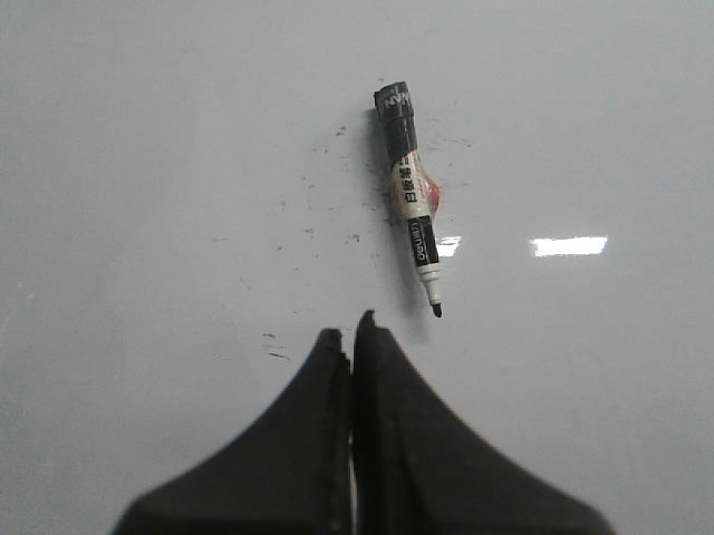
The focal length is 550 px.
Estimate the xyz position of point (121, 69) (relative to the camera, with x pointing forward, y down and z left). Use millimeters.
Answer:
(356, -112, 153)

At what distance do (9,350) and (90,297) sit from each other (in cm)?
6.2

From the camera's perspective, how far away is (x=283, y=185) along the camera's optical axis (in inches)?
13.61

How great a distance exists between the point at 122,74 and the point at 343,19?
147 millimetres

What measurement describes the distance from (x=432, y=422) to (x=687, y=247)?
1.036 feet

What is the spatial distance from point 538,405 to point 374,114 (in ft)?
0.673

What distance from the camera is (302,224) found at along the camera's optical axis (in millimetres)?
343

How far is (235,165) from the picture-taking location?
1.142ft

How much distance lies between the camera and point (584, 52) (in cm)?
34.4

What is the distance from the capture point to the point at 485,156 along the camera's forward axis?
342 millimetres

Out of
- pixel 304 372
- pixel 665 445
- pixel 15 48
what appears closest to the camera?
pixel 304 372

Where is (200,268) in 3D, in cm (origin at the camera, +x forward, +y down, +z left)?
(34.5, 1.6, 9.9)

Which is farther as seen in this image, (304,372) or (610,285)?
(610,285)

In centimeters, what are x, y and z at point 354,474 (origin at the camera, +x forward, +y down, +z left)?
(9.9, 4.2, 0.1)

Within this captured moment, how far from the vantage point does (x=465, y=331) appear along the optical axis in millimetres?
336

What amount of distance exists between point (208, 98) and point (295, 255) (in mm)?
116

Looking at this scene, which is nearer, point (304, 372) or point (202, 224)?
point (304, 372)

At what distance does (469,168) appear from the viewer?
1.122 feet

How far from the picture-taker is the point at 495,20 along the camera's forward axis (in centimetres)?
34.8

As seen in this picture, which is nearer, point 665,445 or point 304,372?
point 304,372

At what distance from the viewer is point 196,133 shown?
0.351 m

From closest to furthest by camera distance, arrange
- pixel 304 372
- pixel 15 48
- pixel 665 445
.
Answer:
pixel 304 372 < pixel 665 445 < pixel 15 48

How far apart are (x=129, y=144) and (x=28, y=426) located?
0.188 meters
